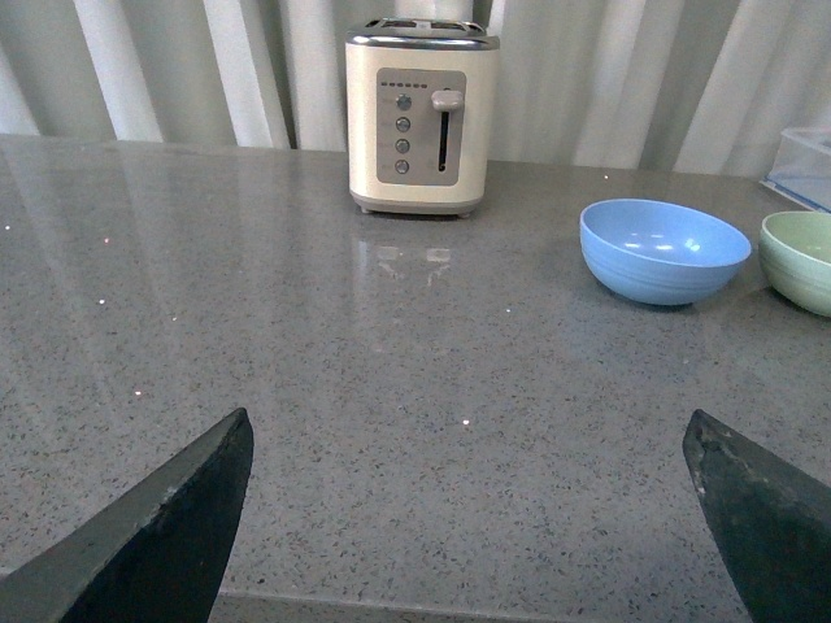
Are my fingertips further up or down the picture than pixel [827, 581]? Up
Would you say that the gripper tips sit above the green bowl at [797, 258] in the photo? No
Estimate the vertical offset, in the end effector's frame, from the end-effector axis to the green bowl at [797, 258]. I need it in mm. Down by 92 mm
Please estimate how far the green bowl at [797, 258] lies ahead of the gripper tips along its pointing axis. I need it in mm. 296 mm
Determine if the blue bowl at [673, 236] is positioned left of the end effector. No
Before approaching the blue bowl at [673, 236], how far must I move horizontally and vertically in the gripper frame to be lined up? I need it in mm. Right by 229 mm, down by 102 mm
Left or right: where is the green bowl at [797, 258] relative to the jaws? Right
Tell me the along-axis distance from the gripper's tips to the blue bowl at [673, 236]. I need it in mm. 371 mm
